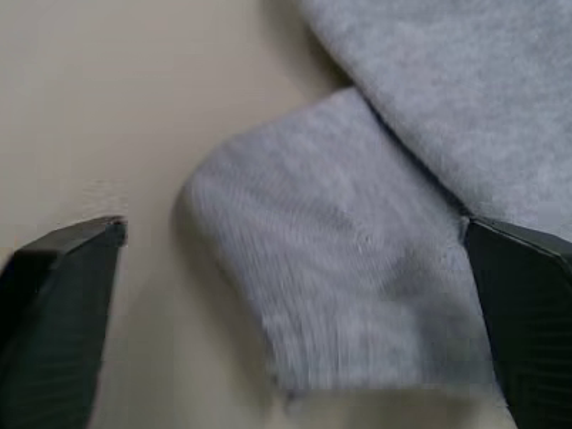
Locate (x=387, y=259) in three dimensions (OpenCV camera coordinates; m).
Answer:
(0.020, 0.009, 0.112)

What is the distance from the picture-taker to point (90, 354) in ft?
0.258

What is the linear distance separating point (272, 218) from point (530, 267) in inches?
1.90

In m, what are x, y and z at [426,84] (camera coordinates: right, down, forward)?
(0.035, -0.033, 0.141)

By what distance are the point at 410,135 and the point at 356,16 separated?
4.4 cm

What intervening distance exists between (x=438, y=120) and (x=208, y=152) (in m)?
0.055

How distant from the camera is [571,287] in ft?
0.229

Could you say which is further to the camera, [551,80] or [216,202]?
[551,80]

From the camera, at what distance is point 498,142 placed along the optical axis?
0.132m

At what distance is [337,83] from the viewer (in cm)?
15.4

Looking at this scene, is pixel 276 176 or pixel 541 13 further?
pixel 541 13

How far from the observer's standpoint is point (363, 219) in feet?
0.383

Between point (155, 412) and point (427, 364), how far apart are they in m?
0.048

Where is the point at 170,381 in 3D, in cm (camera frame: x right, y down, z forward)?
(-2.1, 3.0, 10.1)

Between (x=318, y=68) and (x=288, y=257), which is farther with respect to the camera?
(x=318, y=68)

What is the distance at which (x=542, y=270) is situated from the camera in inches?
3.00

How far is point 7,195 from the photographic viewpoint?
0.391 feet

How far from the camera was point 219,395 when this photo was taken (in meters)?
0.101

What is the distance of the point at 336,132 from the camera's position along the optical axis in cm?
13.1

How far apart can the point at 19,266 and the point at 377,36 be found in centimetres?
11.4

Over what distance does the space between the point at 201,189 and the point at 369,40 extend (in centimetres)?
6.8
